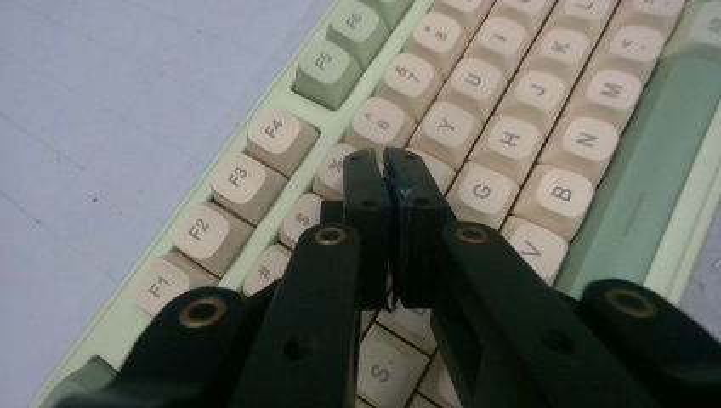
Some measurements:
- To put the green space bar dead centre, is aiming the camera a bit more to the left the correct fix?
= no
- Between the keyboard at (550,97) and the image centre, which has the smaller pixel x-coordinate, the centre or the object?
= the centre
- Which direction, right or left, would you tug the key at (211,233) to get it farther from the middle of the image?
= left
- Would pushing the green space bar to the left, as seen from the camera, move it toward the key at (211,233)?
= yes
